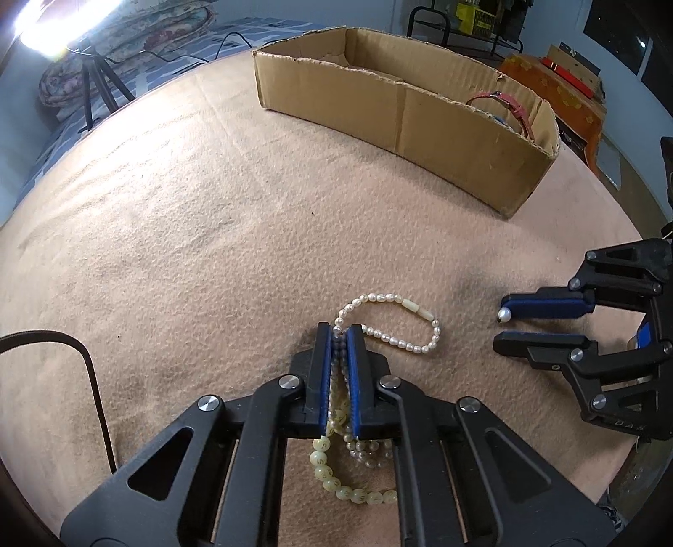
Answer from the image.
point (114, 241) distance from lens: 5.7in.
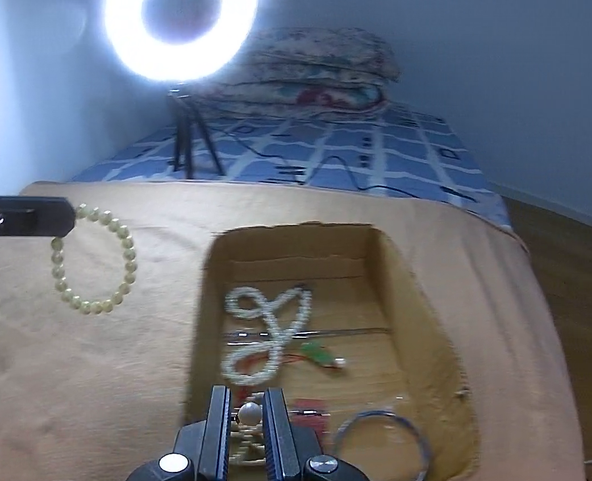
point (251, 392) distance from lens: 9.9in.
